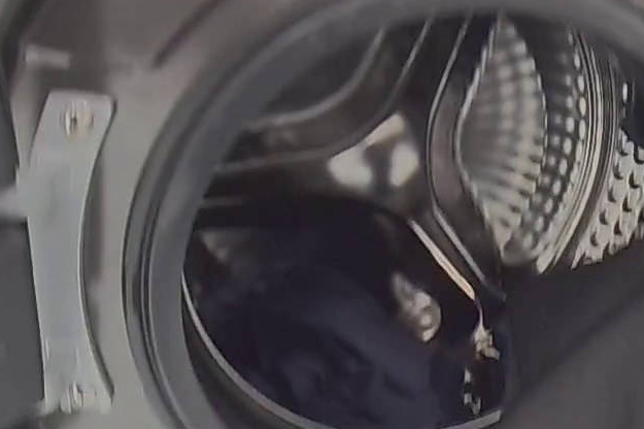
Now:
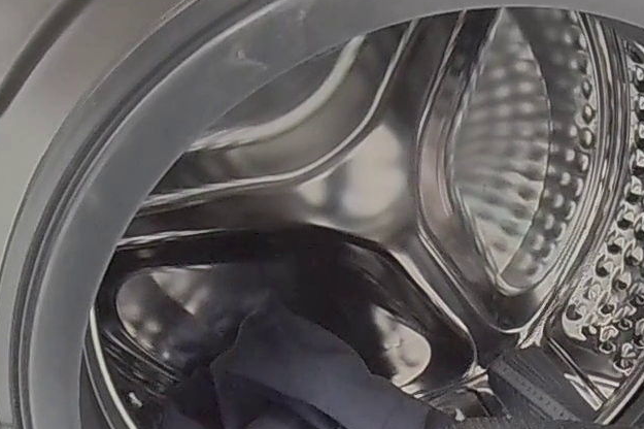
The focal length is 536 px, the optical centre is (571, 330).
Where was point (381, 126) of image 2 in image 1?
[397, 115]
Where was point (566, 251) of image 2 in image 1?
[563, 228]
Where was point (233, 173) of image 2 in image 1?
[283, 147]
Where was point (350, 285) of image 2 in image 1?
[373, 249]
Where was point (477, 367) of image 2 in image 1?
[483, 330]
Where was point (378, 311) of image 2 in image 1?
[396, 277]
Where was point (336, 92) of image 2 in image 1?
[361, 85]
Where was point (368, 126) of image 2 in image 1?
[386, 114]
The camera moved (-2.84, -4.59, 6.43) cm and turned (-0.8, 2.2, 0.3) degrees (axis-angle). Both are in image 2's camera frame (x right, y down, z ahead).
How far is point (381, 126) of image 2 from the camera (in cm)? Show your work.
In image 1: (397, 115)
Lens distortion: too large to triangulate
Depth by eye ≈ 36.7 cm
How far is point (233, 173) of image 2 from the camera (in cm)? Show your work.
In image 1: (283, 147)
Lens distortion: too large to triangulate
Depth by eye ≈ 33.4 cm
